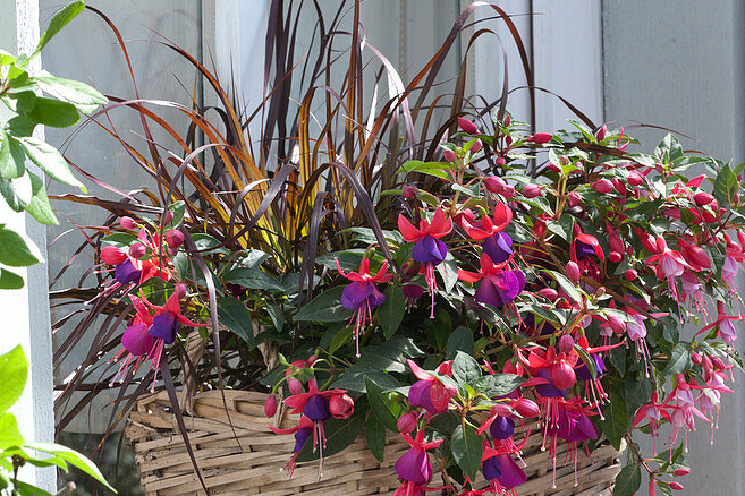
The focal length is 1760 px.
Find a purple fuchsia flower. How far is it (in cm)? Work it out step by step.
Location: (426, 246)
Opposite edges: (426, 219), (431, 316)
Apparent size = √((431 − 426)² + (316 − 219)²) = 97 px
True size ≈ 7.1 cm
Distance from the camera = focal length × true size / apparent size = 1760 × 7.1 / 97 = 128.8 cm
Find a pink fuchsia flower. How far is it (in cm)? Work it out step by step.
Location: (362, 294)
Opposite edges: (357, 349), (365, 256)
Apparent size = √((365 − 357)² + (349 − 256)²) = 93 px
True size ≈ 6.9 cm
Distance from the camera = focal length × true size / apparent size = 1760 × 6.9 / 93 = 130.6 cm
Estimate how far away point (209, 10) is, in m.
1.700
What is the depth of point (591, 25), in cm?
190.6
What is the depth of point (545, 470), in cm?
149.9
